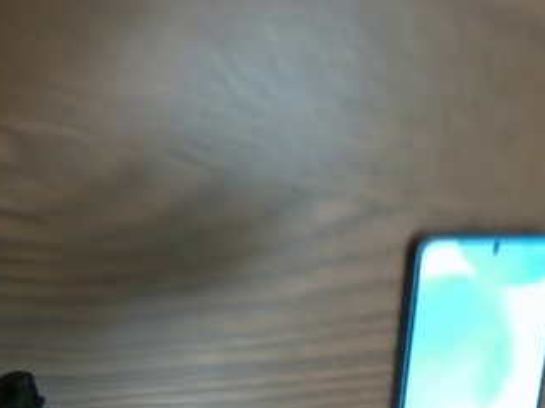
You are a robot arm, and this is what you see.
[request] need distance the spot at (437, 228) to the spot at (339, 206)
[cm] No need to be exact.
[reply] 5
[request] How far does the spot at (480, 240) sit from the spot at (510, 36)? [cm] No need to be exact.
[reply] 8
[request] Any idea how far the spot at (199, 34) is from the spot at (343, 61)? [cm] No need to be exact.
[reply] 5
